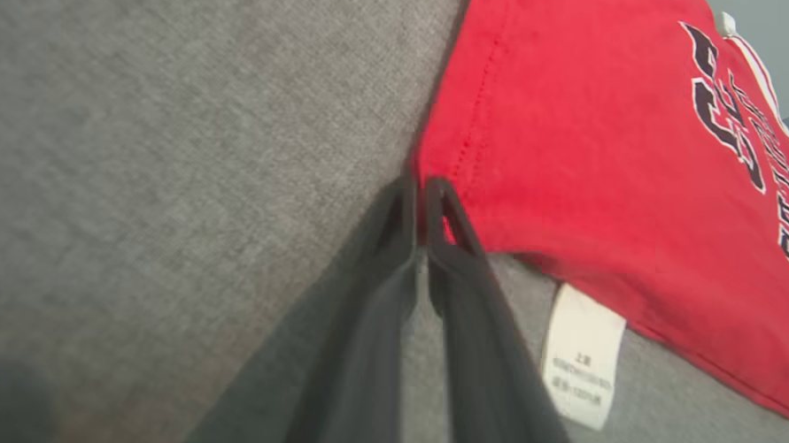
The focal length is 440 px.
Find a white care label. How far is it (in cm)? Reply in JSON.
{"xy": [588, 327], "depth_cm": 12.2}
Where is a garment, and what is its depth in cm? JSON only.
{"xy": [619, 155], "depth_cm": 15.3}
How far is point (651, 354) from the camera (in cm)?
13.5
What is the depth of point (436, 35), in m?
0.123
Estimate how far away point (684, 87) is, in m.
0.213
